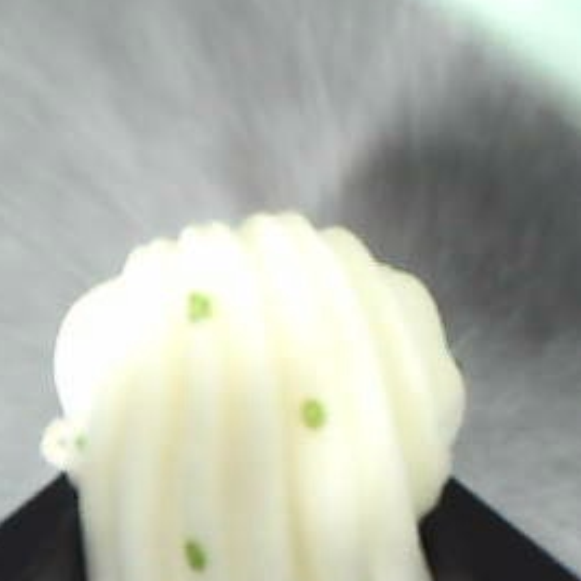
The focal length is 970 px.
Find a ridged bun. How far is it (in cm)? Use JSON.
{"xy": [250, 460], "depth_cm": 9.8}
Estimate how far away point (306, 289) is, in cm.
10.6
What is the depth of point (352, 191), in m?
0.184
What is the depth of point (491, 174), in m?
0.179
